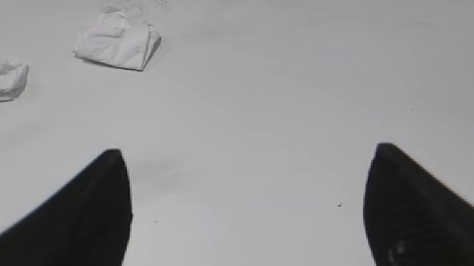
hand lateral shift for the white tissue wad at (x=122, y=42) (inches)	4.2 left
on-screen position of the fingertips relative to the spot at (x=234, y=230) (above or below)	above
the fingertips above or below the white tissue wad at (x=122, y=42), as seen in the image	below
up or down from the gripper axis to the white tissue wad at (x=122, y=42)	down
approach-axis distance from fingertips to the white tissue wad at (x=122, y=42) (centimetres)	30.6
